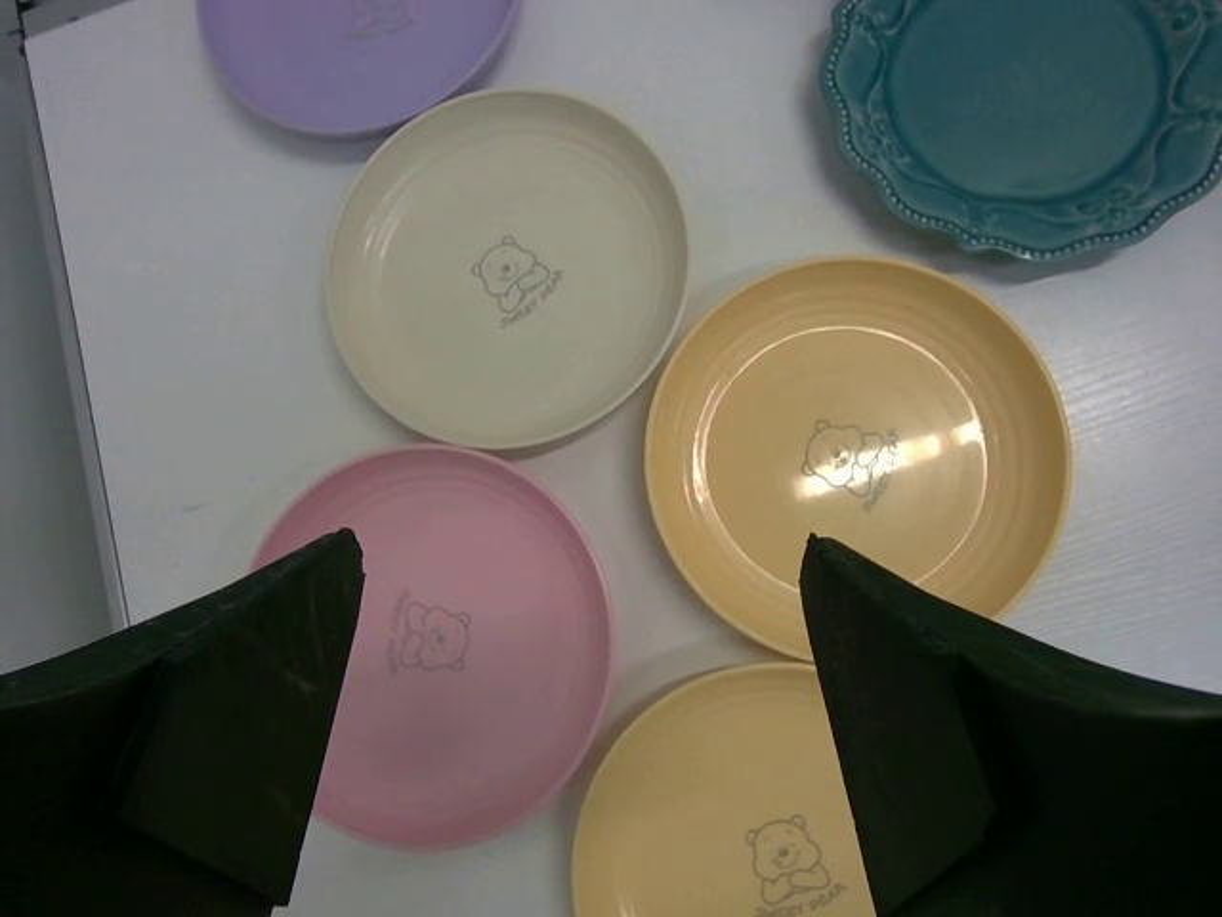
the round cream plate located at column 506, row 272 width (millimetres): 197
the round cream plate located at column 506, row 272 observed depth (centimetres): 41.4
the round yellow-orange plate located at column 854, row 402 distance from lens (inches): 15.0
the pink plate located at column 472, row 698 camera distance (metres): 0.385
